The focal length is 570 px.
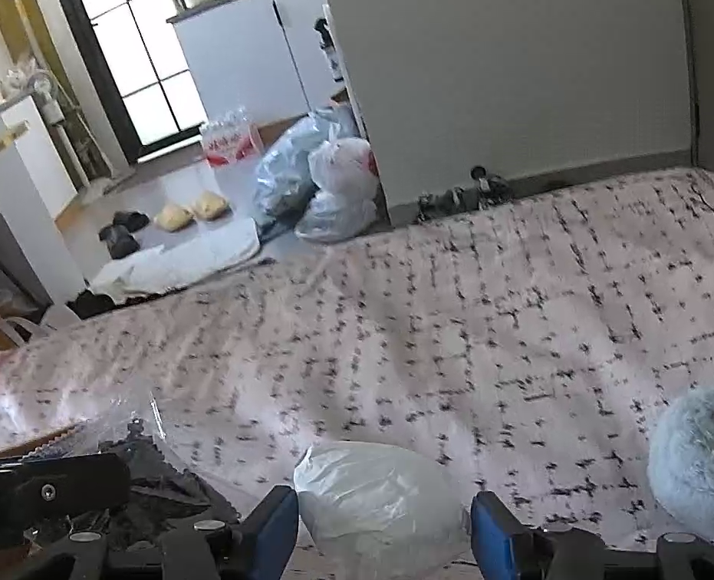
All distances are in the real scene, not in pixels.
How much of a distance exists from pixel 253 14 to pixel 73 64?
50.45 inches

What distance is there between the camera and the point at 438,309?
496 millimetres

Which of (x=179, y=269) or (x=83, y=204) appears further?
(x=83, y=204)

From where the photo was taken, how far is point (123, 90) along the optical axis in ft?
10.024

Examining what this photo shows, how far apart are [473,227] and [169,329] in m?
0.336

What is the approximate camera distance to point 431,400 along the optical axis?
0.399 metres

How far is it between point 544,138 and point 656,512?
4.540ft

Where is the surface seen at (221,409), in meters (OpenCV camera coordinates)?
(-0.115, 0.099, 0.468)

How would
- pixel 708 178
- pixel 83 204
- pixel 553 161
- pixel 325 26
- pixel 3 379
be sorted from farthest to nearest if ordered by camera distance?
1. pixel 83 204
2. pixel 325 26
3. pixel 553 161
4. pixel 3 379
5. pixel 708 178

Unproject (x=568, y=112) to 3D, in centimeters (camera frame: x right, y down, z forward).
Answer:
(56.9, -50.1, 145.2)

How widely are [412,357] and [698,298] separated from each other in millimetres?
231

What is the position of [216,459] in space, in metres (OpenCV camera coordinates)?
(-0.109, 0.127, 0.418)

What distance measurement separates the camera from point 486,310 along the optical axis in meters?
0.471

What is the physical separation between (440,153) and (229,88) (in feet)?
4.890

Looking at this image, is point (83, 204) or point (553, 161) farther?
point (83, 204)

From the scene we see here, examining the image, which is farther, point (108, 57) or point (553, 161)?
point (108, 57)

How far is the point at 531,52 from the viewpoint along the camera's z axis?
1.368 metres

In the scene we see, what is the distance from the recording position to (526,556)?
0.298 feet

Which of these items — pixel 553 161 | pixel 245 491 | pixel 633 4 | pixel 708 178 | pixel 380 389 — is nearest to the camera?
pixel 245 491

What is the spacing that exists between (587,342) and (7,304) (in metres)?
1.789

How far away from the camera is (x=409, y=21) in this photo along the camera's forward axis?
134.1 centimetres

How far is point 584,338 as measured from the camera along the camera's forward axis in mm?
401

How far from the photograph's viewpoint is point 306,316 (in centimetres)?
54.0
